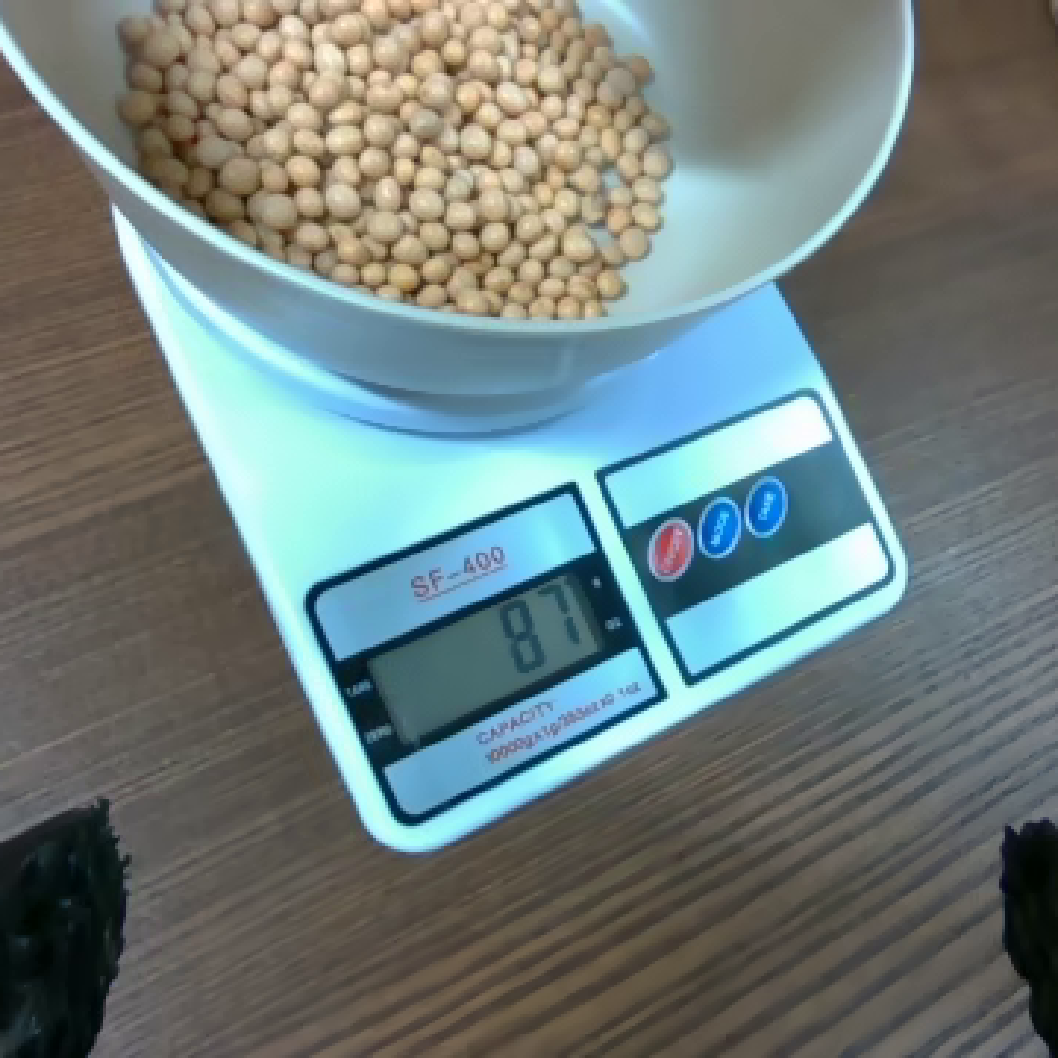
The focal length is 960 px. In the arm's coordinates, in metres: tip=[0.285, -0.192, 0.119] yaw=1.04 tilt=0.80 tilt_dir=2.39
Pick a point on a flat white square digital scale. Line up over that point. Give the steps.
Flat white square digital scale: at (498, 662)
Spot straight below the gripper: (449, 856)
Error right in the picture ≈ 0.007 m
Error up in the picture ≈ 0.042 m
Picture right, in the arm's axes = (cos(yaw), sin(yaw)) = (cos(1.04), sin(1.04)) = (0.506, 0.862)
Picture up, in the arm's axes = (-sin(yaw), cos(yaw)) = (-0.862, 0.506)
Move = error right × picture right + error up × picture up = 0.007 × (0.506, 0.862) + 0.042 × (-0.862, 0.506) = (-0.033, 0.027) m
Goal = tip + move = (0.285, -0.192) + (-0.033, 0.027) = (0.252, -0.165) m
Length of the move = √((-0.033)² + 0.027²) = 0.043 m
Lined up before the move (within 0.02 m)? 0.043 ≥ 0.02, so no
